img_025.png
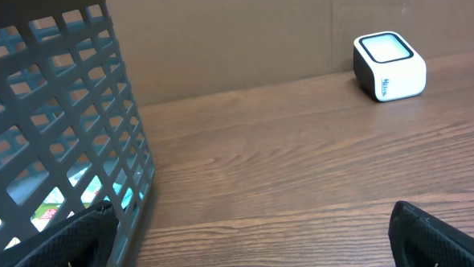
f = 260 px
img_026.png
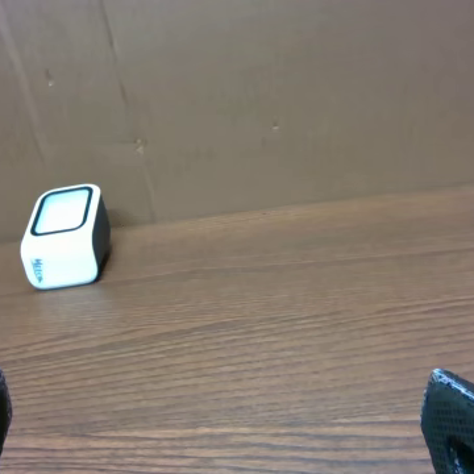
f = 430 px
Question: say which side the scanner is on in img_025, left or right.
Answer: Right.

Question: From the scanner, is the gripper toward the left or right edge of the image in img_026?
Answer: Right.

